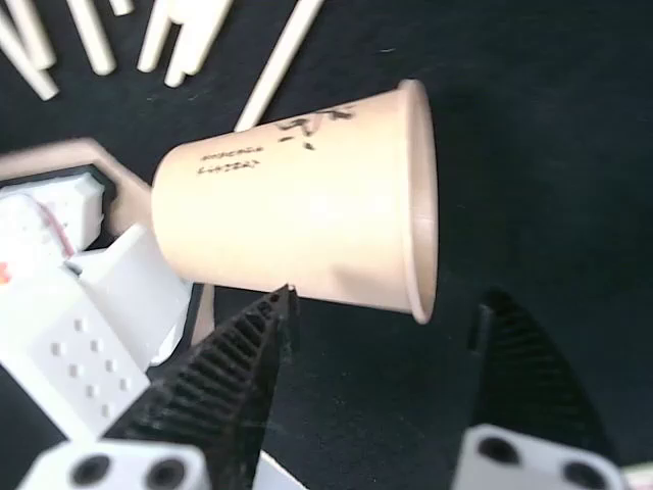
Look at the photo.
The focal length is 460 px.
Prompt: Tell me the distance between point x=341, y=38 and point x=216, y=27. I need it in inches.
Response: Approximately 1.8 in.

Prompt: what is distance of point x=192, y=31 to the camera
I need it in inches.
Response: The camera is 6.6 in from point x=192, y=31.

Prompt: Say how far point x=316, y=185 is from point x=192, y=31. I need it in inches.
Response: 3.1 in

Prompt: what depth is point x=369, y=22 at
I need it in inches.
Response: It's 6.4 in away.

Prompt: Point x=74, y=141 from point x=369, y=22, distance in inches?
Response: Close to 5.3 in.

Prompt: How far away from the viewer does point x=74, y=141 sit in inches?
Response: 7.9 in.

Prompt: Please tell me whether point x=316, y=185 or point x=216, y=27 is farther from the camera.
Response: Point x=216, y=27 is farther.

